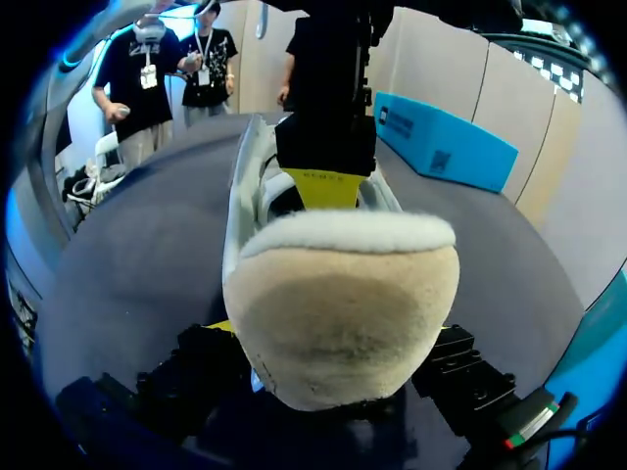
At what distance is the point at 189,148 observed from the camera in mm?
376

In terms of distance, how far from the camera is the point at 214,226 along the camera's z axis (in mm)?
195

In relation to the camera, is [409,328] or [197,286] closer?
[409,328]

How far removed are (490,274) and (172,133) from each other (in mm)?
2284

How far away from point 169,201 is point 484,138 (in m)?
0.579

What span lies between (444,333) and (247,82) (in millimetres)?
2052

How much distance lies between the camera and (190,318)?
0.400ft

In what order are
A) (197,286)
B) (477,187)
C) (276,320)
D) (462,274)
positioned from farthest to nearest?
1. (477,187)
2. (462,274)
3. (197,286)
4. (276,320)

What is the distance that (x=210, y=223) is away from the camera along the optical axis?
7.79 inches

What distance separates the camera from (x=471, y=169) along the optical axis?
358 millimetres

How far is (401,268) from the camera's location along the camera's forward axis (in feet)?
0.156

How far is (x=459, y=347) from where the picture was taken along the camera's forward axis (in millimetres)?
61

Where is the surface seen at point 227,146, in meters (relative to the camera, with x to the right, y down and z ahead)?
(-0.216, -0.205, 0.378)

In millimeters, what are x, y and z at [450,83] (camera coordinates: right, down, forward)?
(1060, -1356, 1148)

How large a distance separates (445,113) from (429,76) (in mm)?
1612

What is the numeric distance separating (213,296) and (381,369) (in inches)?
5.40

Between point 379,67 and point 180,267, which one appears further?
point 379,67

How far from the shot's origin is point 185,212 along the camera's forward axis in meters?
0.207

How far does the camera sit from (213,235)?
0.186 meters

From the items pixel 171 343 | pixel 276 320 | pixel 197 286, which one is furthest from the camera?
pixel 197 286

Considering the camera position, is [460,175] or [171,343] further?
[460,175]

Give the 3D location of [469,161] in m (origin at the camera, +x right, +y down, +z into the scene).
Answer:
(0.306, -0.171, 0.342)

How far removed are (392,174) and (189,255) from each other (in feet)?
1.087
